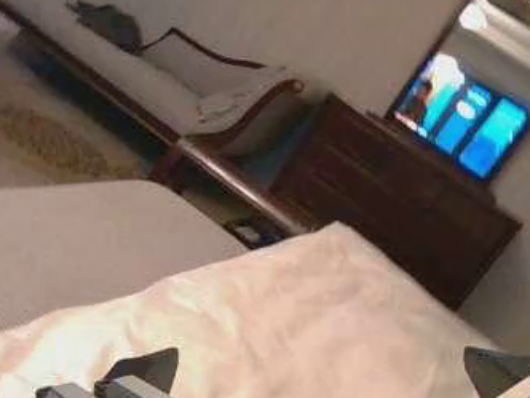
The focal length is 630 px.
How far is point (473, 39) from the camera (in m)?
3.408
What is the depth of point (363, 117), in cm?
314.0
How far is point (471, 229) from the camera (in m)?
3.041
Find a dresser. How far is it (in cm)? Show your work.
Location: (358, 171)
Opposite edges: (302, 142), (494, 260)
Size in the image = √((494 - 302)² + (260 - 142)²) = 225 px
Actual size ≈ 111.1 cm
Depth = focal length × actual size / size in the image = 630 × 111.1 / 225 = 311.1 cm
